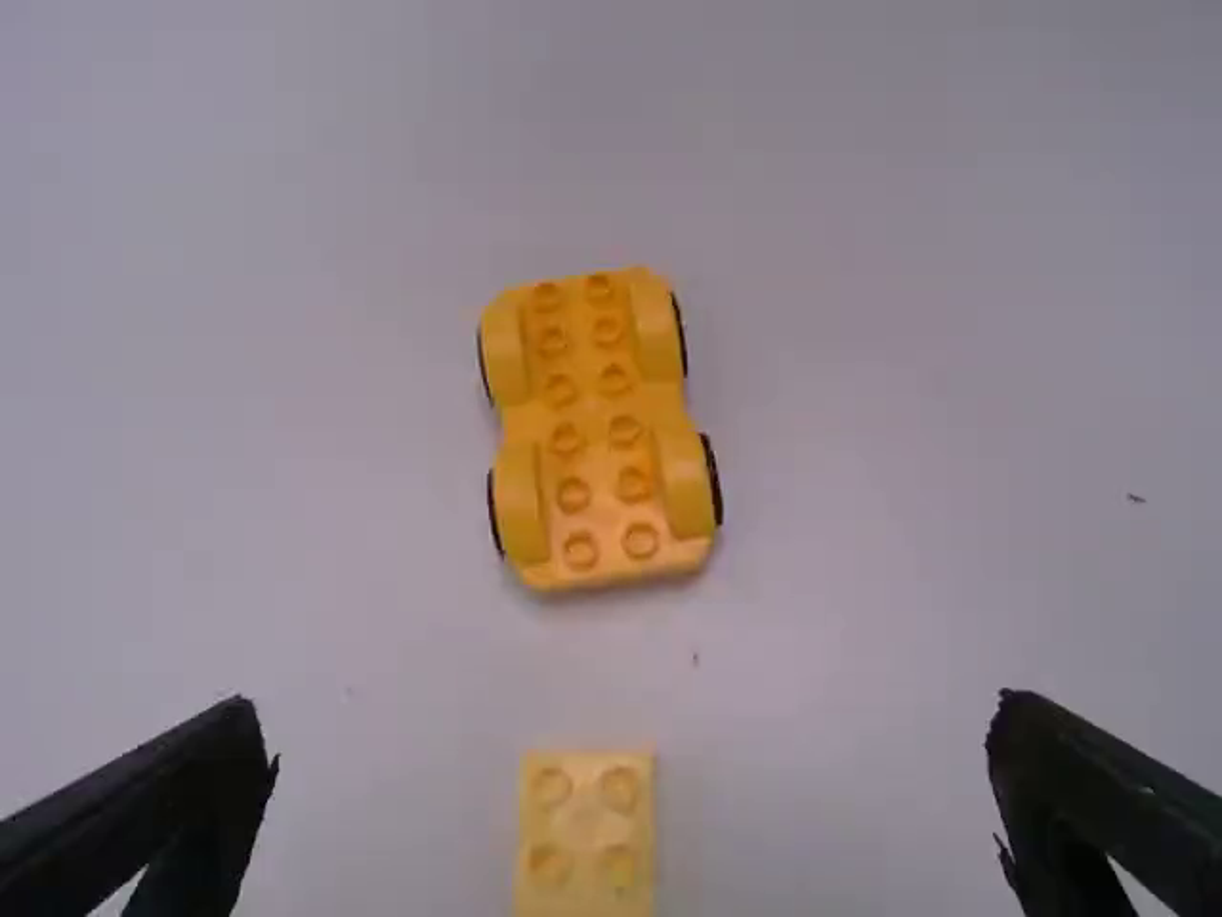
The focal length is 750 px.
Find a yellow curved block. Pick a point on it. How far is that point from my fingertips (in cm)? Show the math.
Where the fingertips would meet: at (631, 736), depth ~ 9.5 cm
Yellow curved block: at (583, 354), depth ~ 21.8 cm
Ahead = object depth - fingertip depth = 21.8 - 9.5 = 12.3 cm
Right of the fingertips ~ -1.3 cm
Down from the fingertips ~ -6.7 cm
Distance = sqrt(ahead**2 + right**2 + down**2) = sqrt(12.3**2 + (-1.3)**2 + (-6.7)**2) = 14.1 cm
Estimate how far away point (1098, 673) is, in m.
0.193
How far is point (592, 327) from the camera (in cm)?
21.7
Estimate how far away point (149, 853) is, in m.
0.072
